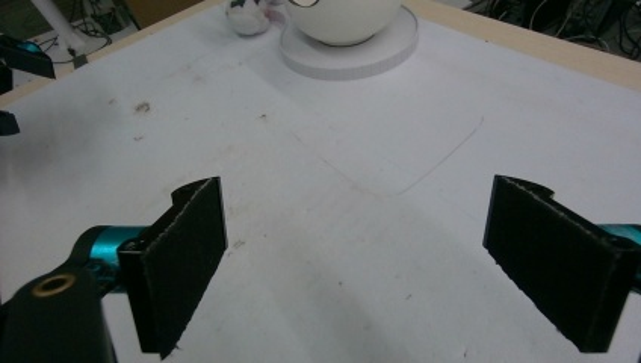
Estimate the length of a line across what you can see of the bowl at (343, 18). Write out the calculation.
Physical size ≈ 10.3 cm
Edge pixels: (294, 22), (390, 22)
Size in pixels = 390 - 294 = 96 px
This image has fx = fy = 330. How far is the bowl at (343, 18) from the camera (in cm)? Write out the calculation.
Depth = focal length * physical size / size in pixels = 330 * 10.3 / 96 = 35.4 cm
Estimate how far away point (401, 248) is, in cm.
22.5
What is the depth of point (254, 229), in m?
0.252
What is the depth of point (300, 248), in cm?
23.6
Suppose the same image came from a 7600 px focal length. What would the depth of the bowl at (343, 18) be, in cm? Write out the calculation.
Depth = focal length * physical size / size in pixels = 7600 * 10.3 / 96 = 815.4 cm
